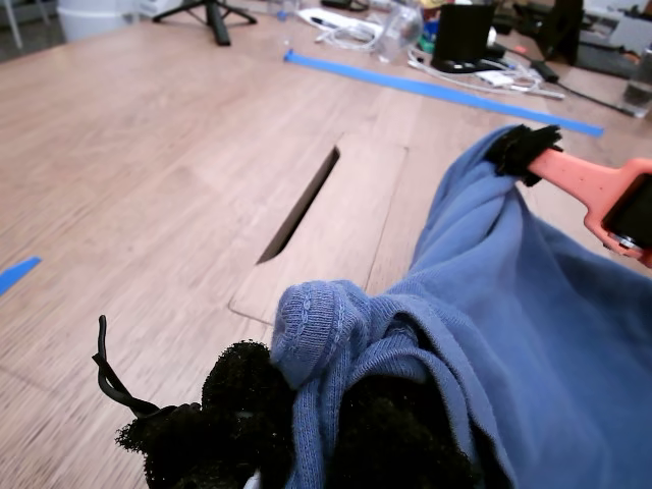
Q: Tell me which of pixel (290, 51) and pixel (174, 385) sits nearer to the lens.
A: Pixel (174, 385).
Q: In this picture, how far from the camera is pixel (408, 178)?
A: 41.0 cm.
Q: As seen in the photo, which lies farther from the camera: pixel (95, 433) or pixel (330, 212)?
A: Pixel (330, 212).
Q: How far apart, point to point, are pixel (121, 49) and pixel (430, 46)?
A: 62.5 cm.
